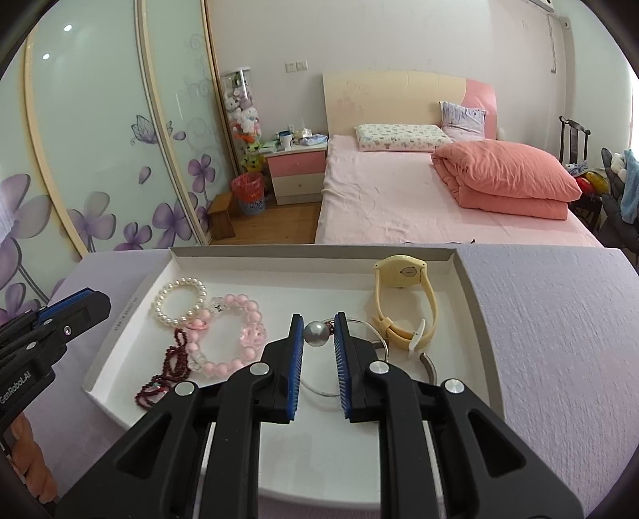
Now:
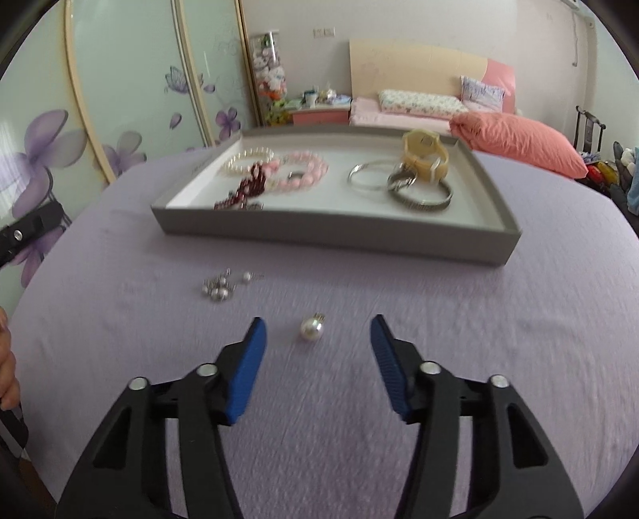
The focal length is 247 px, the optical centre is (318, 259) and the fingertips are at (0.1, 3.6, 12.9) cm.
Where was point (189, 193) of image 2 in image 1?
[111, 367]
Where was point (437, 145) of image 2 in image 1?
[424, 276]
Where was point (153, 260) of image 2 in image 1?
[99, 435]
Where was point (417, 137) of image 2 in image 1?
[395, 268]
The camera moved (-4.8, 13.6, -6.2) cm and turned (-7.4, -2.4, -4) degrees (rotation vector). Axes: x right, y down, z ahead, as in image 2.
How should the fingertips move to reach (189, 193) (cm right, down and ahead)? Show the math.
Same point in image 1: (111, 367)
Lens distortion: too large to triangulate
Depth ≈ 25.3 cm
Right of the camera ≈ -15.2 cm
Down from the camera ≈ -7.7 cm
From the fingertips = (right, down, depth) - fingertips = (-15.2, -7.7, 25.3) - (0.1, 3.6, 12.9) = (-15.3, -11.3, 12.4) cm
Between the fingers? no
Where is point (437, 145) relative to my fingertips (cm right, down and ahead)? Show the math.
Same point in image 1: (424, 276)
Lens distortion: too large to triangulate
Depth ≈ 24.6 cm
Right of the camera ≈ 14.1 cm
Down from the camera ≈ -13.6 cm
From the fingertips = (right, down, depth) - fingertips = (14.1, -13.6, 24.6) - (0.1, 3.6, 12.9) = (14.0, -17.2, 11.7) cm
Between the fingers? no
